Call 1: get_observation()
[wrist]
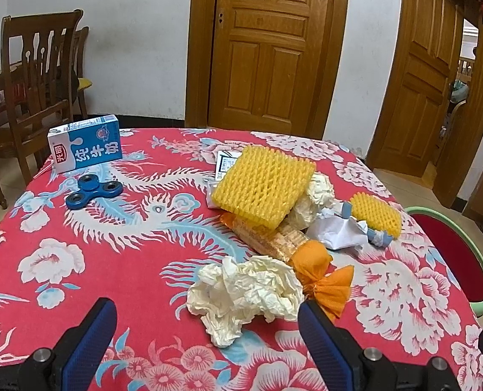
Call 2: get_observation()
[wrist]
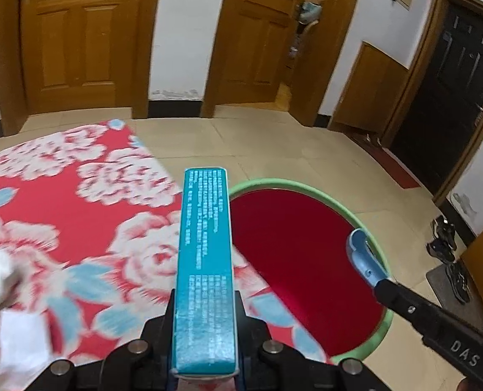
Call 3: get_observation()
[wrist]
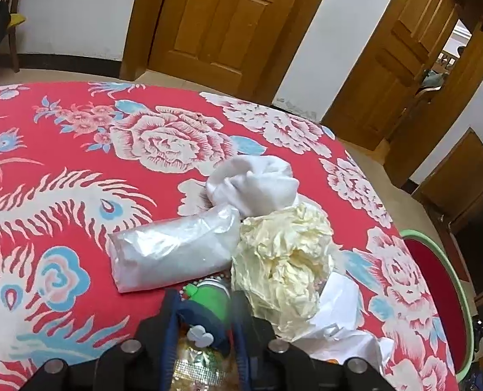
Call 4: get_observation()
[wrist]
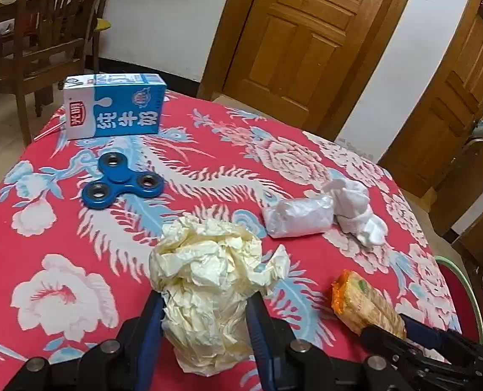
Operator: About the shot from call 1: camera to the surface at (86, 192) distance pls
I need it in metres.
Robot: Its depth is about 0.269 m.
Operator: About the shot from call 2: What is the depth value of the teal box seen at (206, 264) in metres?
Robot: 0.089 m, roughly.
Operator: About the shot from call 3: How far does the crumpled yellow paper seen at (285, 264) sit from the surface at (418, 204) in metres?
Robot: Best guess: 2.484 m.
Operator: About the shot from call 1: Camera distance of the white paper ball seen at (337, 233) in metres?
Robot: It's roughly 0.259 m from the lens.
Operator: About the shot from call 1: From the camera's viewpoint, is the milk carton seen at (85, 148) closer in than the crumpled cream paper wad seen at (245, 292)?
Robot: no
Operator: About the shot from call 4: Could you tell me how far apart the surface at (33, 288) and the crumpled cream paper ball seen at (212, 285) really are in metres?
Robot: I'd say 0.127 m.
